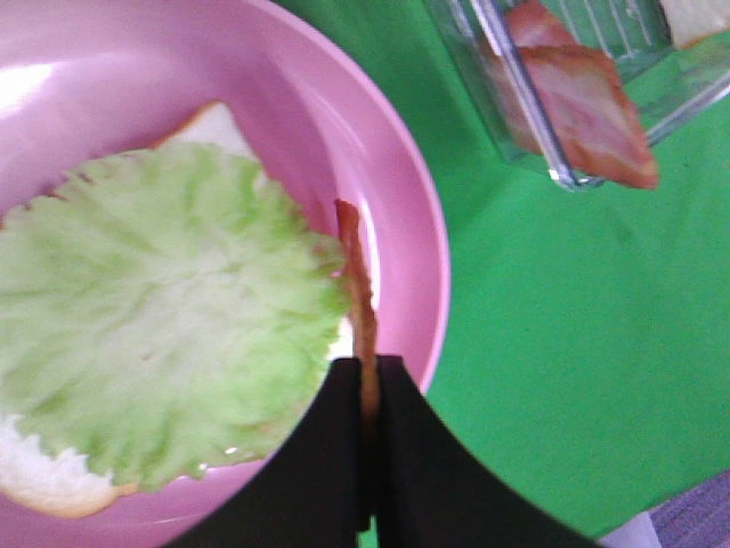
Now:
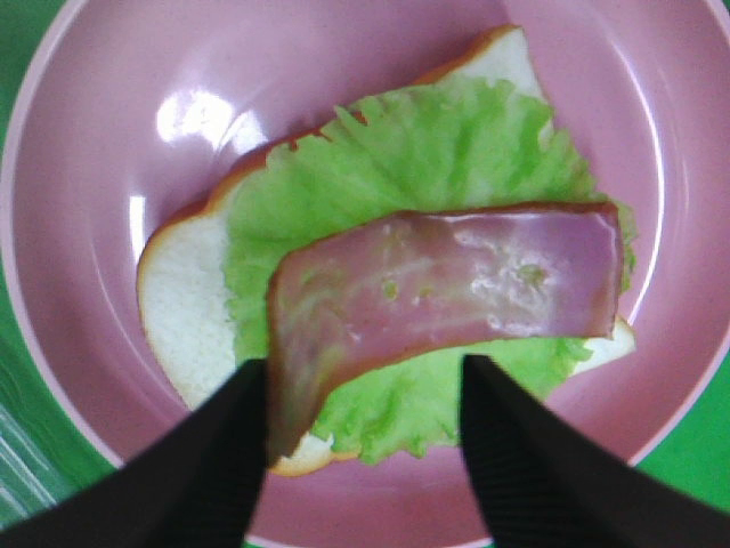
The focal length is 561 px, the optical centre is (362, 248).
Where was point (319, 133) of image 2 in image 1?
[53, 193]
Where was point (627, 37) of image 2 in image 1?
[322, 103]
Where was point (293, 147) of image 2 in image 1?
[28, 208]
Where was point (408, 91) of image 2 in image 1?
[130, 155]
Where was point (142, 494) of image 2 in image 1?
on the gripper
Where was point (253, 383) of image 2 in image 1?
on the gripper
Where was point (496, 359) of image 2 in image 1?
[256, 377]
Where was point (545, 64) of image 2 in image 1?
[263, 128]
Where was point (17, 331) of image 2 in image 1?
out of view
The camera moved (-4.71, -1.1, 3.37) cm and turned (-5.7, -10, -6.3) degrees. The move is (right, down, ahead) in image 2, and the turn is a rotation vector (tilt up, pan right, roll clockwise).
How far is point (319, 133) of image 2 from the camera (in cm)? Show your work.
Same point in image 1: (53, 193)
Lens distortion: small
Corrected for the turn = (53, 193) rotated by (5.7, 10, 6.3) degrees = (177, 115)
Shift in x = 177 - 319 = -142 px
Pixels from centre = 177 - 362 = -185 px
Depth = (focal length * move right - pixels from centre * move ahead) / shift = (561 * (-4.71) - (-185) * 3.37) / (-142) = (-2642.31 - (-623.45)) / (-142) = -2018.86 / (-142) = 14.2 cm
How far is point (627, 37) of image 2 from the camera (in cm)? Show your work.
Same point in image 1: (322, 103)
Lens distortion: small
Corrected for the turn = (322, 103) rotated by (5.7, 10, 6.3) degrees = (440, 42)
Shift in x = 440 - 627 = -187 px
Pixels from centre = 440 - 362 = 78 px
Depth = (focal length * move right - pixels from centre * move ahead) / shift = (561 * (-4.71) - 78 * 3.37) / (-187) = (-2642.31 - 262.86) / (-187) = -2905.17 / (-187) = 15.5 cm
